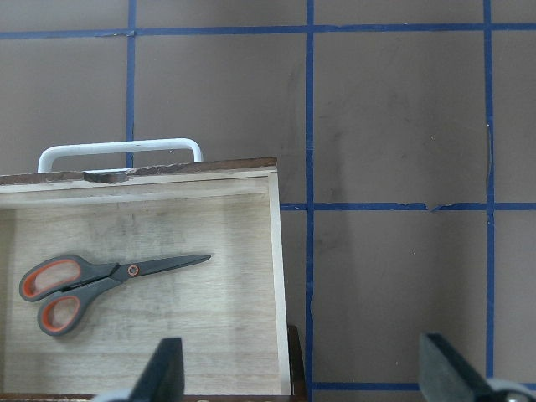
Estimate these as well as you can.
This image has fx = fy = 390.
Going 10 cm along the direction the fingers point: short of the white bar handle still?
A: Yes
B: No
Answer:
A: Yes
Going 14 cm along the direction the fingers point: short of the scissors still?
A: Yes
B: No
Answer:
A: Yes
In the wrist cam, what up/down offset separates the end effector's pointing axis from the white bar handle?
A: down 8.3 cm
B: up 8.3 cm
Answer:
B: up 8.3 cm
